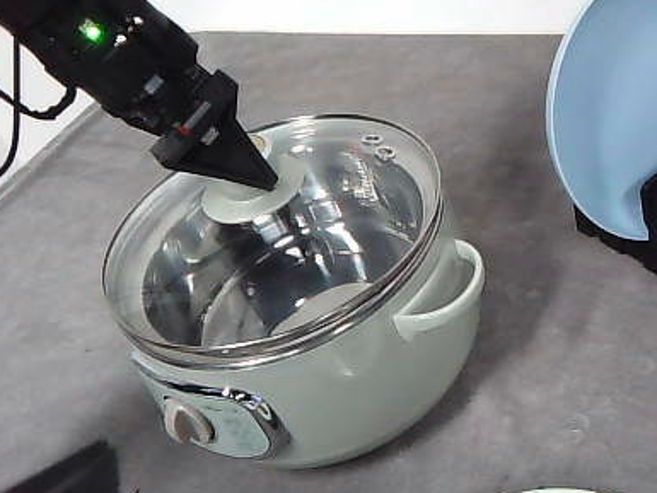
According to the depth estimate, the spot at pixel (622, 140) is 57 centimeters from the camera.
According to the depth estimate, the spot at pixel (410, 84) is 87 centimeters from the camera.
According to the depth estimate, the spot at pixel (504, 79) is 82 centimeters from the camera.
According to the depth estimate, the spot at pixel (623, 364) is 52 centimeters from the camera.
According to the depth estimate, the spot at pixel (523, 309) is 59 centimeters from the camera.
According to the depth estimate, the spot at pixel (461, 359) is 52 centimeters from the camera.
